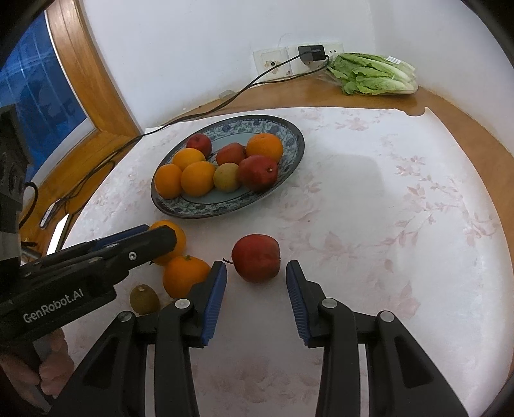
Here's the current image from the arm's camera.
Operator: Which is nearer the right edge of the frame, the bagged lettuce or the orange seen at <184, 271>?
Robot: The bagged lettuce
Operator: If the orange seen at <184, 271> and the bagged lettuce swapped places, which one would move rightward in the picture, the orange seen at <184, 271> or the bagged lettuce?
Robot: The orange
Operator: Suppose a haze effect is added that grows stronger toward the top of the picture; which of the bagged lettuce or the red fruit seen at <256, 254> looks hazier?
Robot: The bagged lettuce
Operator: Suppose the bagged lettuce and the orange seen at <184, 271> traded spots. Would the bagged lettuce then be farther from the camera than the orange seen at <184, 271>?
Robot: No
